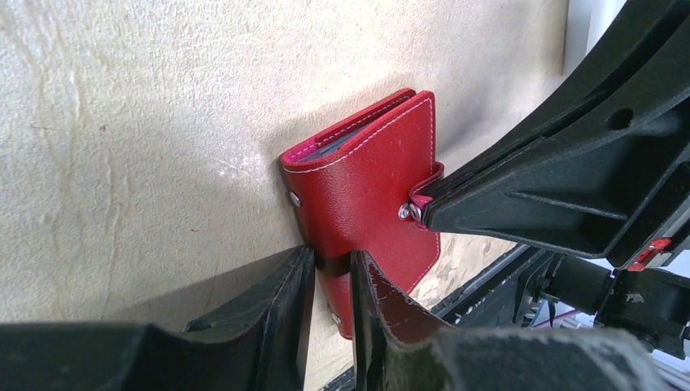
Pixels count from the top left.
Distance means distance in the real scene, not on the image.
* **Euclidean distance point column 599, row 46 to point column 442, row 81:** 2.6 in
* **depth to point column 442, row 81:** 7.1 in
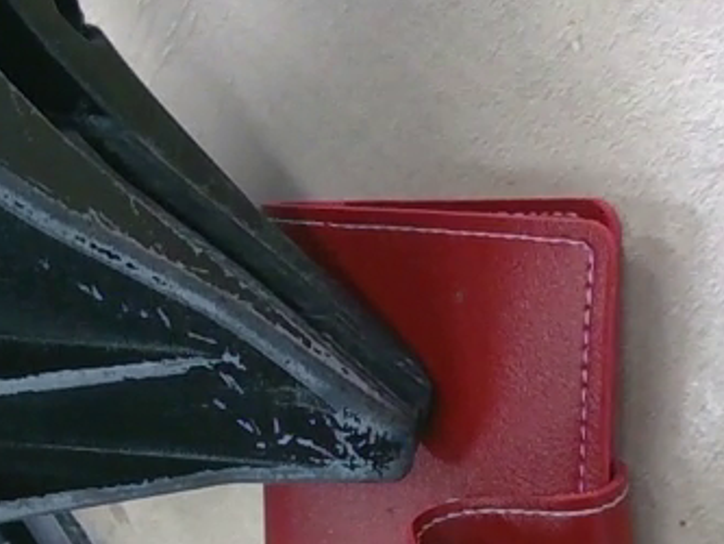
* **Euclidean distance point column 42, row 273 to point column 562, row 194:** 3.2 in
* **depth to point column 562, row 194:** 6.1 in
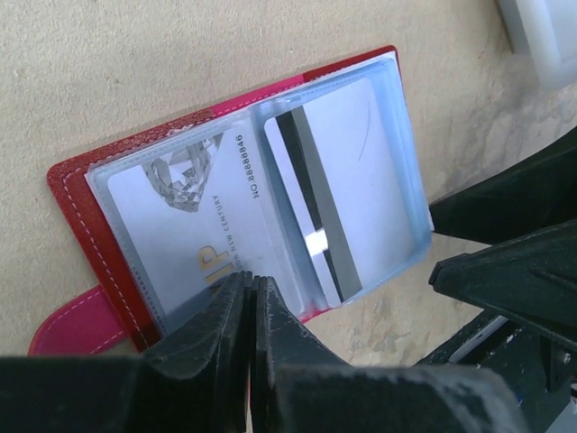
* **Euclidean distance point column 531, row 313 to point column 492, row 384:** 5.9 in
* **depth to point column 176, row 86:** 5.2 in
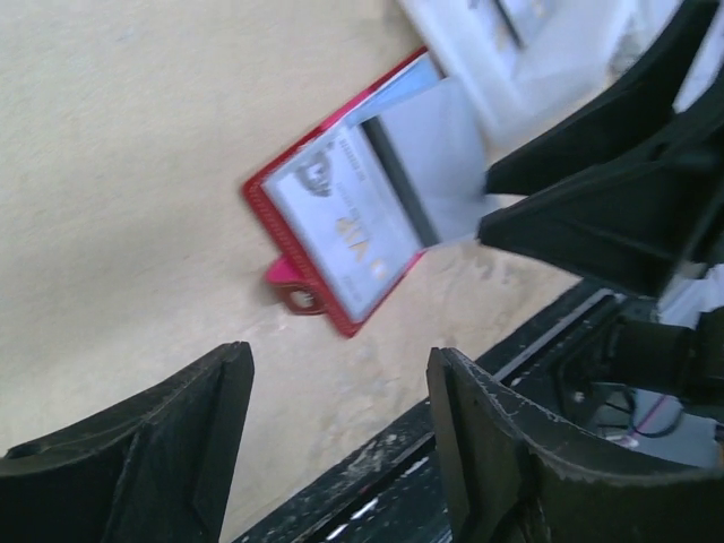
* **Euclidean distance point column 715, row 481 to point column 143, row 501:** 2.9 in
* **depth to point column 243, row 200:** 9.3 in
